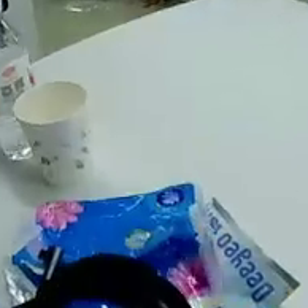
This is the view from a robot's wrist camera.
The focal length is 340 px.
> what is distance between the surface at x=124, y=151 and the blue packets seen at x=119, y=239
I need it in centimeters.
The distance is about 13.3 centimeters.
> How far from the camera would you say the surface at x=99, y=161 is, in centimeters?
Looks like 33.7 centimeters.
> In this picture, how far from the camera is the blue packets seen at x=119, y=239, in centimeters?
Approximately 22.8 centimeters.
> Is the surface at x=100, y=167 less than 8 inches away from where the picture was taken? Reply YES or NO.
NO
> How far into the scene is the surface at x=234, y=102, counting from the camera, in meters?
Looks like 0.413 meters.
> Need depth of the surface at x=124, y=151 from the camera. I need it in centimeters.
About 34.6 centimeters.
